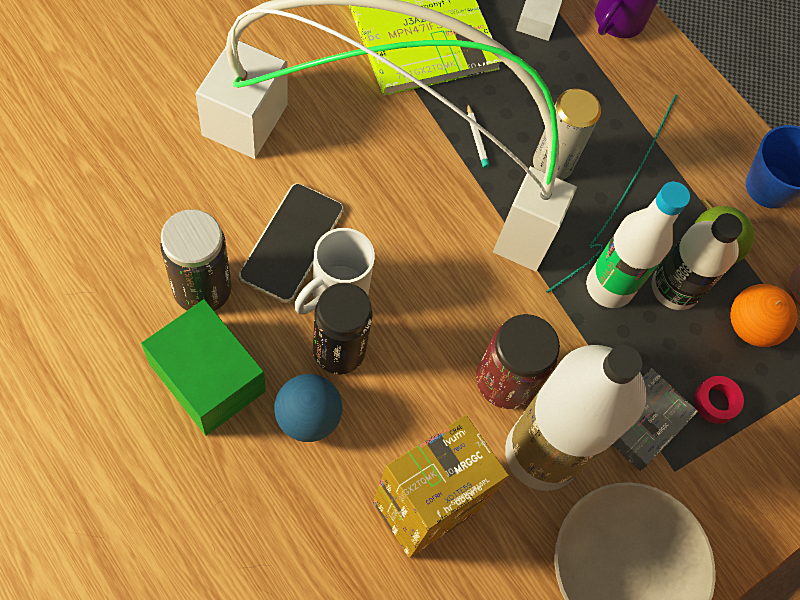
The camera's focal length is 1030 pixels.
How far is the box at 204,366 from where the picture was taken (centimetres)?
About 108.9 cm from the camera.
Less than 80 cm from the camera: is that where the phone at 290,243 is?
no
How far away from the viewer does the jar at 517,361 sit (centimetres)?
Close to 106.9 cm.
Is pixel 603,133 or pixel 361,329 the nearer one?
The nearer one is pixel 361,329.
